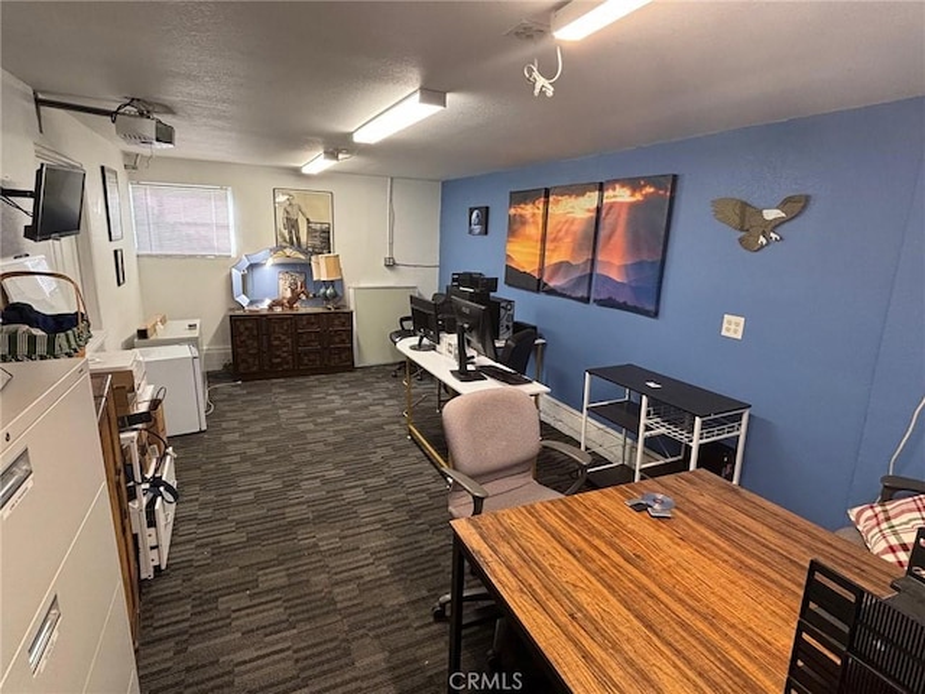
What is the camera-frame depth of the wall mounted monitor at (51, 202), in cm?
210.1
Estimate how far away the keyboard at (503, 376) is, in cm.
322.5
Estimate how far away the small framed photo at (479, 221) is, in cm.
544.5
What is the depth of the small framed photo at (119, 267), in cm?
409.0
